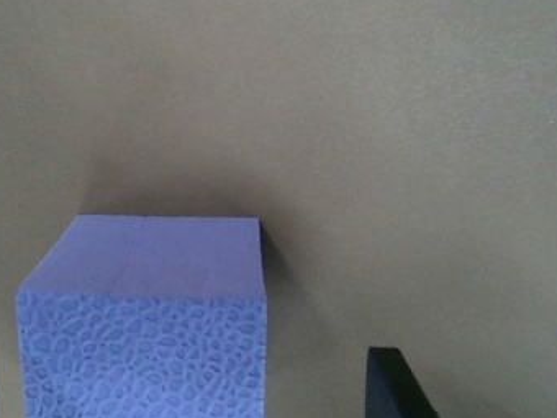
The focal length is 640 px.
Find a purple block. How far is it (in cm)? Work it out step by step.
Position in the image: (143, 308)
Edges: (22, 358), (265, 363)
Size in pixels = sqrt((265 - 22)^2 + (363 - 358)^2) = 243 px
Actual size ≈ 5.5 cm
Distance = focal length * actual size / size in pixels = 640 * 5.5 / 243 = 14.5 cm
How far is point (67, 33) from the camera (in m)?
0.20
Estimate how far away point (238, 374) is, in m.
0.14
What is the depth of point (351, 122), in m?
0.20
